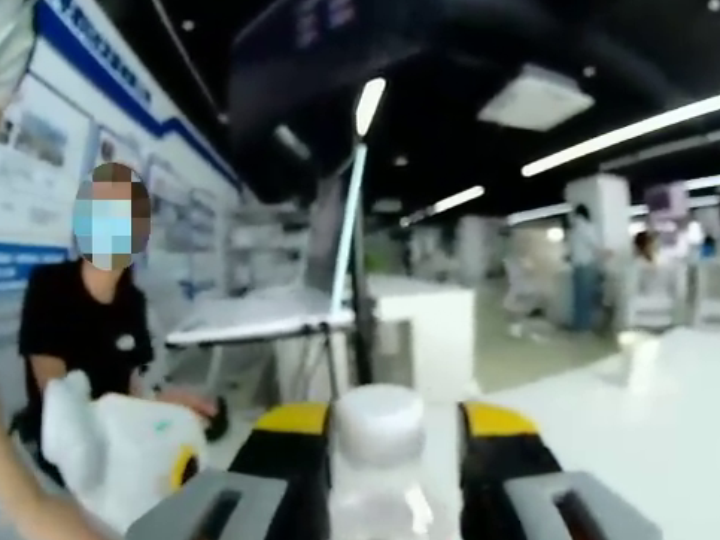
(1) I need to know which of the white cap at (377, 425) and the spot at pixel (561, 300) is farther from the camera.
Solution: It's the spot at pixel (561, 300).
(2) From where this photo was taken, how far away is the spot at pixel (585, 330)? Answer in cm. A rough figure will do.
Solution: It's about 270 cm away.
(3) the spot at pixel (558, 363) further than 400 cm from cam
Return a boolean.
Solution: false
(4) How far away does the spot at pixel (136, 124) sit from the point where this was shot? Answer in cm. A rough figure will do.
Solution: 181 cm from the camera.
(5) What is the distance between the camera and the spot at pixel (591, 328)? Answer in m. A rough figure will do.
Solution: Around 2.66 m.
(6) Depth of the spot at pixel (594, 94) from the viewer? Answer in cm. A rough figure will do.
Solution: Roughly 221 cm.
